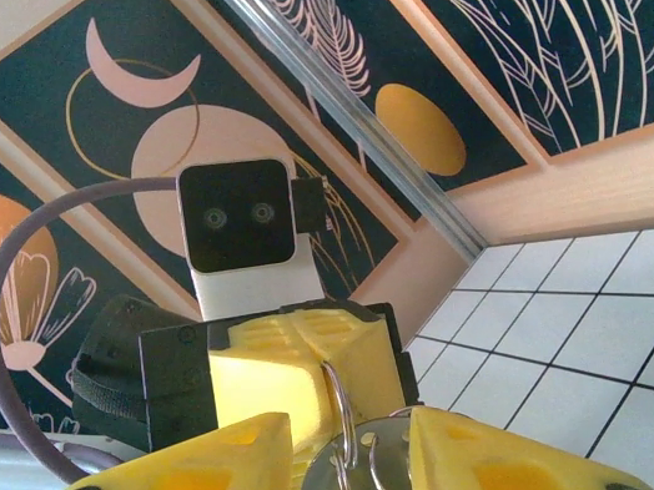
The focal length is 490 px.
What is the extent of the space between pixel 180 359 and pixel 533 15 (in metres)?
0.48

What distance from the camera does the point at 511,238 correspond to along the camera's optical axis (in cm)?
80.9

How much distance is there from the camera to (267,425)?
81 millimetres

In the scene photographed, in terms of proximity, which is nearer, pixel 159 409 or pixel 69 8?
pixel 159 409

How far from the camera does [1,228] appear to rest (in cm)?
69.0

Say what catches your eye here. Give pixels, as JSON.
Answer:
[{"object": "thin steel ring", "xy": [345, 412]}]

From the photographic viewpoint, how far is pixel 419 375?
684 millimetres

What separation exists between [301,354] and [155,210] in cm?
68.5

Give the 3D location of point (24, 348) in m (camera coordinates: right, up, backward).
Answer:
(-0.420, -0.144, -0.687)

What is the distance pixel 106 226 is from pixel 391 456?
0.71 m

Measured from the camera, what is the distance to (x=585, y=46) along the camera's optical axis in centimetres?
46.9

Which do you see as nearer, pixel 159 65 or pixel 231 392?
pixel 231 392

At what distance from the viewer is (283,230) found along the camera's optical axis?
19.8 cm

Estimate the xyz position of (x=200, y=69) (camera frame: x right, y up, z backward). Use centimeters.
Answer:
(-20.0, 27.8, -78.6)

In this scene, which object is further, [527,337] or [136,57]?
[136,57]

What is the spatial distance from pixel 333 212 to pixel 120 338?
1.991 feet

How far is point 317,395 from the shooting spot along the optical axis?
0.356ft

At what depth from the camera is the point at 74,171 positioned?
0.72 m
